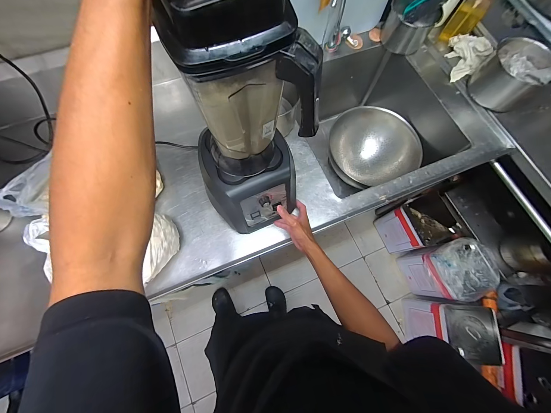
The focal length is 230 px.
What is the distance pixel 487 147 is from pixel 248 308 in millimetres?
1326

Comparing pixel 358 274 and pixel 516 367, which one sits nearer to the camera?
pixel 516 367

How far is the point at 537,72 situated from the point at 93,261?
3.950ft

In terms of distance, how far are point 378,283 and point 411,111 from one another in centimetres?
98.1

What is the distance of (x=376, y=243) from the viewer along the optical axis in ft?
4.915

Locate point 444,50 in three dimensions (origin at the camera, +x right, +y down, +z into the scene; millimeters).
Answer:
(656, -605, 902)

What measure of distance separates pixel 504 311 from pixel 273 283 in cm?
129.4

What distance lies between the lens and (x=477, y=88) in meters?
0.796

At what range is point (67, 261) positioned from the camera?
0.167 meters

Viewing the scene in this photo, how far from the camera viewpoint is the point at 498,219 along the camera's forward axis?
121.9 cm

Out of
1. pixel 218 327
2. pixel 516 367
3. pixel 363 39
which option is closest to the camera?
pixel 218 327

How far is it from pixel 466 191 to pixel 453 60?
731mm

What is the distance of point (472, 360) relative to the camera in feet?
3.360

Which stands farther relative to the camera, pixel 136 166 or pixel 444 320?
pixel 444 320

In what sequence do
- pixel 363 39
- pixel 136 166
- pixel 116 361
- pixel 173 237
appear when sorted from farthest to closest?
pixel 363 39
pixel 173 237
pixel 136 166
pixel 116 361

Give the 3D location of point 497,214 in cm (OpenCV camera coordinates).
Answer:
(117.5, 4.2, 122.7)

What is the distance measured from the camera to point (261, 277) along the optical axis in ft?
4.670

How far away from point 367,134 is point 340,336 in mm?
952

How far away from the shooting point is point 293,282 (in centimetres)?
140.2

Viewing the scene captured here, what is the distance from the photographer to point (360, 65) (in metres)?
0.974

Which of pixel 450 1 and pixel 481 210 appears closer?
pixel 450 1

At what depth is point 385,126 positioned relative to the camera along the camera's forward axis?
1005 millimetres

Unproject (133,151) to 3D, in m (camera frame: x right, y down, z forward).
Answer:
(-0.115, -0.044, 0.188)
